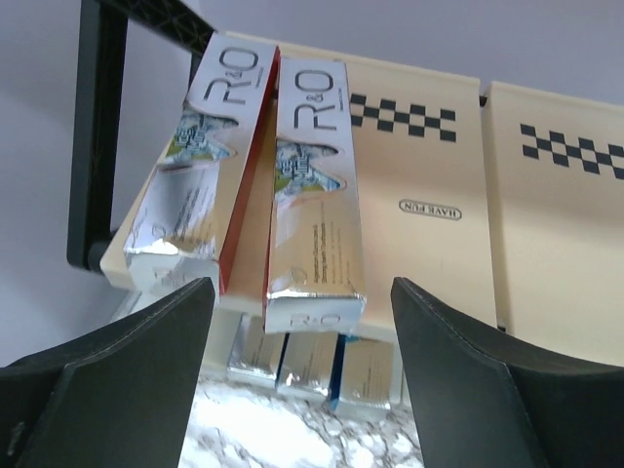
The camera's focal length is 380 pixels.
the spot at (600, 274) camera range (m) ... 0.242
sensor-to-spot at (544, 143) distance (m) ... 0.302
the spot at (172, 232) depth value (m) ... 0.182
the spot at (456, 214) depth (m) ... 0.256
camera proximity the spot at (535, 168) vs the spot at (188, 370) ... spot at (188, 370)
